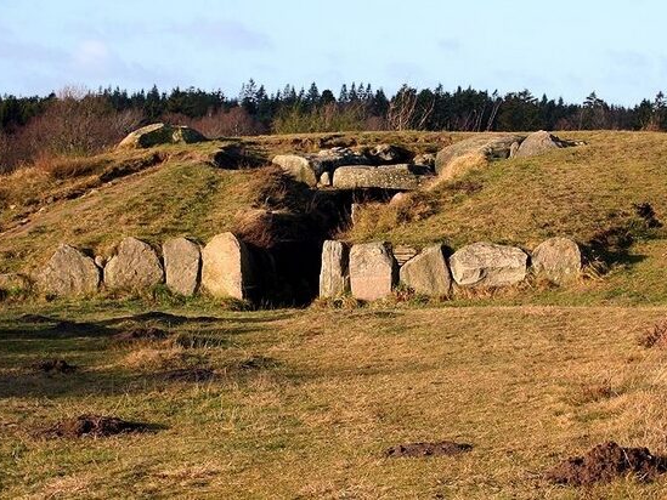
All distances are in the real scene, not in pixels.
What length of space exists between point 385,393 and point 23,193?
2720cm

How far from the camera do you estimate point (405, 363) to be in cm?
1584

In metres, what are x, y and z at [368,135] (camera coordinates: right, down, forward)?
(1.64, -5.33, 44.31)

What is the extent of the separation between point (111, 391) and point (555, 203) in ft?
61.6

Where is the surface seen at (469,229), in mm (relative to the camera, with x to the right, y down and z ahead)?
(3994, -589, 27982)

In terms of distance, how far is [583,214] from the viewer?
1124 inches

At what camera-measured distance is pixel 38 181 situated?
124 ft

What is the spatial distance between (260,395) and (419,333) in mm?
5868

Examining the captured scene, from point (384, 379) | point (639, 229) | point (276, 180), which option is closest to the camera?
point (384, 379)

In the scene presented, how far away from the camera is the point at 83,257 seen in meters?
28.7

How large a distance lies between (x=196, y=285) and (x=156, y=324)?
6933 millimetres

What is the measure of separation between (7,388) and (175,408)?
3045mm

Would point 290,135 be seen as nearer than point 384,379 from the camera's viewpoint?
No

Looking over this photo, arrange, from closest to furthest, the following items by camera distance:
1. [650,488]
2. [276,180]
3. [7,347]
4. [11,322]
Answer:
[650,488]
[7,347]
[11,322]
[276,180]

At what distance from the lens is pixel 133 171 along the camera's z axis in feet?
126

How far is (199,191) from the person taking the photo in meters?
34.0

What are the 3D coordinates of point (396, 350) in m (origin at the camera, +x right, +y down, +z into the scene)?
(1.13, 1.80, 17.12)

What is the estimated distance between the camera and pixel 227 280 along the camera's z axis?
88.8ft

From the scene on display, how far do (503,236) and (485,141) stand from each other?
12200 millimetres

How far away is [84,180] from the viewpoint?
37638 mm

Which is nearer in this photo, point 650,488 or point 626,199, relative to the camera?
point 650,488

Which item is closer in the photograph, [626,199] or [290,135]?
[626,199]

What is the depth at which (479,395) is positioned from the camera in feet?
41.2
